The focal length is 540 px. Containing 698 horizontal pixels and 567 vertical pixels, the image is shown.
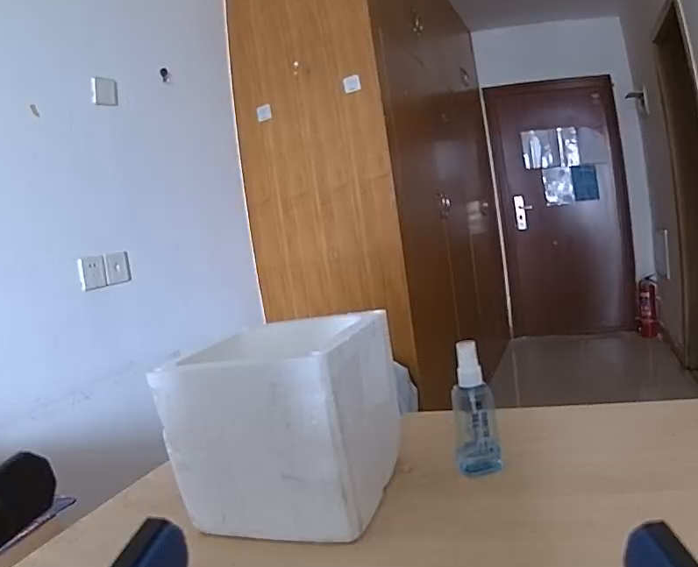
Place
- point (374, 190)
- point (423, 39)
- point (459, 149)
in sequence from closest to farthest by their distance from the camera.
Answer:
point (374, 190), point (423, 39), point (459, 149)

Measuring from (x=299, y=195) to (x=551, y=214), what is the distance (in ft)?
8.649

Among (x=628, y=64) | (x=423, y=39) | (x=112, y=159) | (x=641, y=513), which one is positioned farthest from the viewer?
(x=628, y=64)

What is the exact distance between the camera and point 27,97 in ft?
3.770

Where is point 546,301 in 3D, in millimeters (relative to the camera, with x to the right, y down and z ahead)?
(1544, 118, 4031)

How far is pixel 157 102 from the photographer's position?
1.612 meters

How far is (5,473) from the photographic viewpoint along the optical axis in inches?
4.71

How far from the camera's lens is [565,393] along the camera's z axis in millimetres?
2709

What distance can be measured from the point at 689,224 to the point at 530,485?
273.9 cm

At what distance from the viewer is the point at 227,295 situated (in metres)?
1.878

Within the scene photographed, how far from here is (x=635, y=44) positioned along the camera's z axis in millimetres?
3135

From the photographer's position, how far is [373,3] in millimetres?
1820

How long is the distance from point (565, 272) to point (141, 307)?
10.997 ft

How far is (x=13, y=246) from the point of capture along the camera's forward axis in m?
1.105

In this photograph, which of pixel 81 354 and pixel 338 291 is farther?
pixel 338 291

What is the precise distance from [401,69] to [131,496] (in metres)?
1.924

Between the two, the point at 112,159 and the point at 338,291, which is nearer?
the point at 112,159

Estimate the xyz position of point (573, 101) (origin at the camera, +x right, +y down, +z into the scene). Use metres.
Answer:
(1.673, -1.472, 3.753)

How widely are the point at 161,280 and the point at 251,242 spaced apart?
524 millimetres

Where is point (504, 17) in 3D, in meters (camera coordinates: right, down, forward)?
(1.117, -2.090, 3.666)

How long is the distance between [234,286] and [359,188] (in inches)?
22.09

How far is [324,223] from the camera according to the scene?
1.931 m
